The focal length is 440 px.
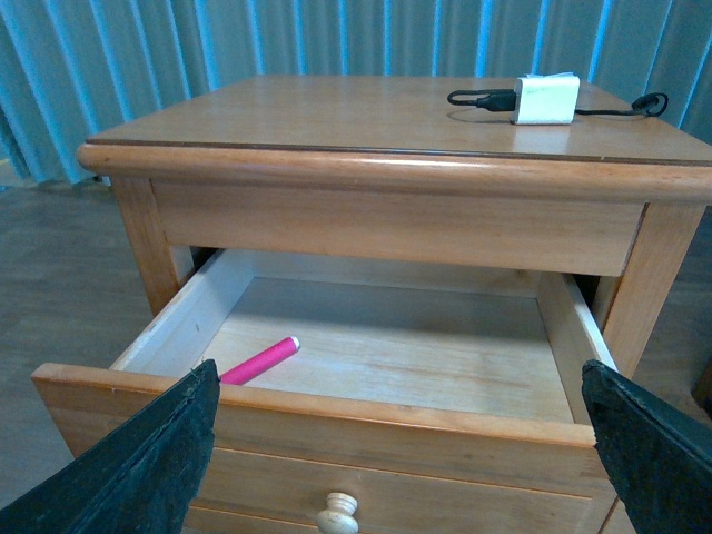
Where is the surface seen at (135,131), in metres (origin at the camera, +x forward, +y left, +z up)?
(0.368, 0.185, 0.118)

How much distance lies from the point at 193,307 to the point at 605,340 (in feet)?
1.185

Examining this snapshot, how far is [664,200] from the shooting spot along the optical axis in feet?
0.963

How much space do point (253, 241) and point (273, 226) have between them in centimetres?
2.6

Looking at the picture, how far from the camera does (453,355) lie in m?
0.420

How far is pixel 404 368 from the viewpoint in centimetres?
40.6

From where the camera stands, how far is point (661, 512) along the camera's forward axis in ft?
0.254

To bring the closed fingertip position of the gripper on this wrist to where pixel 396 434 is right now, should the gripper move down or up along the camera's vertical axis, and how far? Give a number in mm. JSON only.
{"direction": "down", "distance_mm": 62}

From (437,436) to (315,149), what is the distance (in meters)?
0.211

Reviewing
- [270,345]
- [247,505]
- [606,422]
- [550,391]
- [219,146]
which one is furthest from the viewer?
[270,345]

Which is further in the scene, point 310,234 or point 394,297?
point 394,297

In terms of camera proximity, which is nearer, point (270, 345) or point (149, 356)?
point (149, 356)

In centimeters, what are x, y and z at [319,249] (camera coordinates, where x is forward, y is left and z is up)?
(36.8, 3.0, 1.9)

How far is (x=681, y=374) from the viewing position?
2.590ft

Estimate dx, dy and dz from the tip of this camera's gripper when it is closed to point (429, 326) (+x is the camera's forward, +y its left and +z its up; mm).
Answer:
(357, -68, -33)

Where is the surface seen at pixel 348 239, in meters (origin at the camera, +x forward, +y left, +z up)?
(0.357, 0.006, 0.026)

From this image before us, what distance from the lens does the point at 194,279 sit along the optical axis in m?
0.411

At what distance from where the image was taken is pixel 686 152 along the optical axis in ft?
0.983

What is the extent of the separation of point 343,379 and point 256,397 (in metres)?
0.164

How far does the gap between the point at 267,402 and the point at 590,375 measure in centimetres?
17.9

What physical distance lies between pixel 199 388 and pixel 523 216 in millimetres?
286

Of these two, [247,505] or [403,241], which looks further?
[403,241]

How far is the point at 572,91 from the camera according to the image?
354 mm

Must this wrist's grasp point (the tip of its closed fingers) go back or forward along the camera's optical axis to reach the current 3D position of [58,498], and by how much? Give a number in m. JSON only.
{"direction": "back", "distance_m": 0.040}

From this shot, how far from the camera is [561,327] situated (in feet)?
1.306

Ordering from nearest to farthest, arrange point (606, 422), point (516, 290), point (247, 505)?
1. point (606, 422)
2. point (247, 505)
3. point (516, 290)

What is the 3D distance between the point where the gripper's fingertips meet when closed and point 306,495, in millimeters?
210
